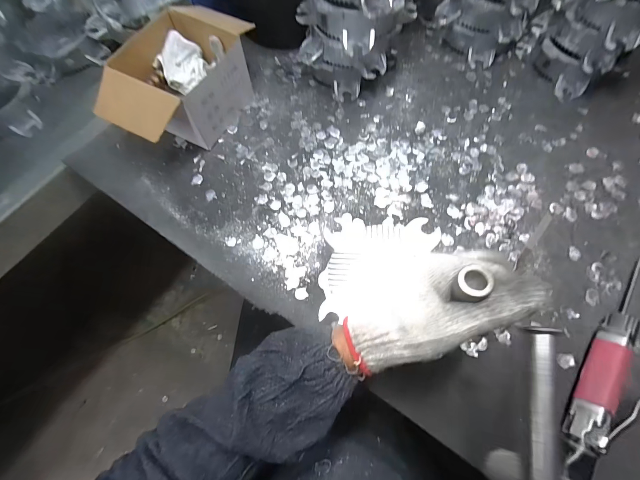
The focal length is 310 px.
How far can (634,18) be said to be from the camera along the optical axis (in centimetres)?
40.3

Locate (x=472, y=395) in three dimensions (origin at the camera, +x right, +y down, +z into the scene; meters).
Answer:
(0.165, 0.168, 0.341)

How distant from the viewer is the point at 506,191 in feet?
1.42

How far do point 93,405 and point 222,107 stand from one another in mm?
1277

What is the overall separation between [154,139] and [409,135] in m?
0.36

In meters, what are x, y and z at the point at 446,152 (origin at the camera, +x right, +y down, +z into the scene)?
(0.187, -0.130, 0.461)

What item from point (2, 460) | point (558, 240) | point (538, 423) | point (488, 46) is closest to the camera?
point (538, 423)

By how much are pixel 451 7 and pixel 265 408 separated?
62.8 cm

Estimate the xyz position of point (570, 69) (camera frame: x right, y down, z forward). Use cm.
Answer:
(38.9, -26.6, 48.6)

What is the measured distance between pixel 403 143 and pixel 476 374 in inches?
12.72

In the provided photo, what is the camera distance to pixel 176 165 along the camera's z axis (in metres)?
0.46

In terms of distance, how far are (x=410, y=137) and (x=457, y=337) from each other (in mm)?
338

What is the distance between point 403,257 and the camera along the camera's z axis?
359 mm

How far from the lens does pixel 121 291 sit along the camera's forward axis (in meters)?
1.34

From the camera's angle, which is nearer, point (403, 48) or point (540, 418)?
point (540, 418)

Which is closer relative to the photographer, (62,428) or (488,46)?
(488,46)

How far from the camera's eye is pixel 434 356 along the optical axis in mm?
235

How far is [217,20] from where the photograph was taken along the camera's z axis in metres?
0.44

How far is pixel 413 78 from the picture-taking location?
1.704ft

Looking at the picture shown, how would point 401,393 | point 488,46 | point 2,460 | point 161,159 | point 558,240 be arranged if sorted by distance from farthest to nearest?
point 2,460 > point 488,46 > point 161,159 > point 558,240 > point 401,393

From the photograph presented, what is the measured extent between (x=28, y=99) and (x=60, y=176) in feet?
0.53

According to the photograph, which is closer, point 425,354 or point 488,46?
point 425,354

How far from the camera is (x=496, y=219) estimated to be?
41.9 centimetres
